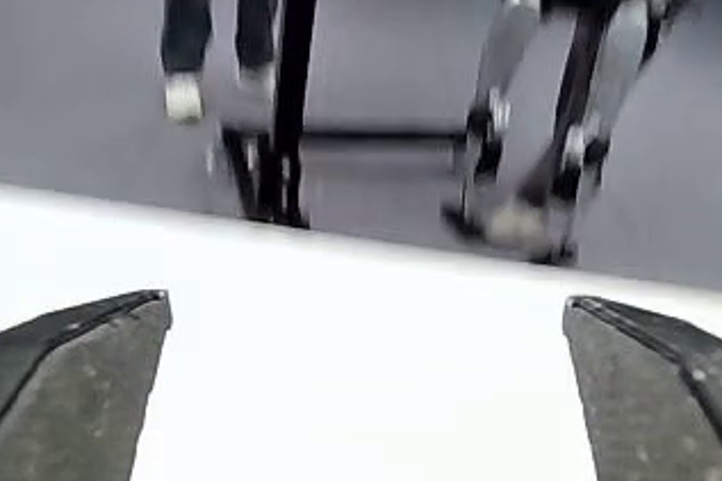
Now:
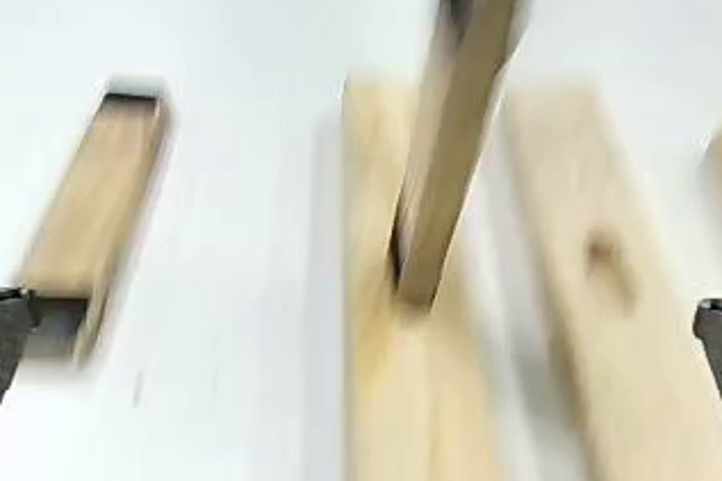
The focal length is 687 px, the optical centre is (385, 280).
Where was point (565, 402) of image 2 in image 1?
out of view
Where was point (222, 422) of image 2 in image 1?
out of view
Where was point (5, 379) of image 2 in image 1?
on the gripper
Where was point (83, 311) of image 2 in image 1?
out of view
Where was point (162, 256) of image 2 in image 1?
out of view
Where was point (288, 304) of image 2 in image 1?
out of view
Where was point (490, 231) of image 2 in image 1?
out of view
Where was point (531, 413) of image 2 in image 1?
out of view
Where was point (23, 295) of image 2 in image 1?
on the gripper
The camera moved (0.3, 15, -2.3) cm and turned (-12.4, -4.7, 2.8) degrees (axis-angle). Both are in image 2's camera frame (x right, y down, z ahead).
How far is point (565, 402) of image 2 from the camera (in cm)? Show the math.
In image 1: out of view, so can't triangulate
Depth by eye ≈ 19.9 cm
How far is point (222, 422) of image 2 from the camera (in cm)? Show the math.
In image 1: out of view, so can't triangulate
Depth by eye ≈ 19.0 cm
